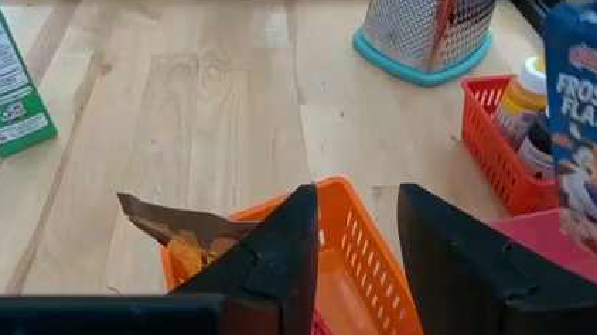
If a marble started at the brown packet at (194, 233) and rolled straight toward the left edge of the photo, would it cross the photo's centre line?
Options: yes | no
no

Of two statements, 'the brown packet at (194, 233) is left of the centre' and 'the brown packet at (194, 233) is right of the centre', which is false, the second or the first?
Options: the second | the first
the second

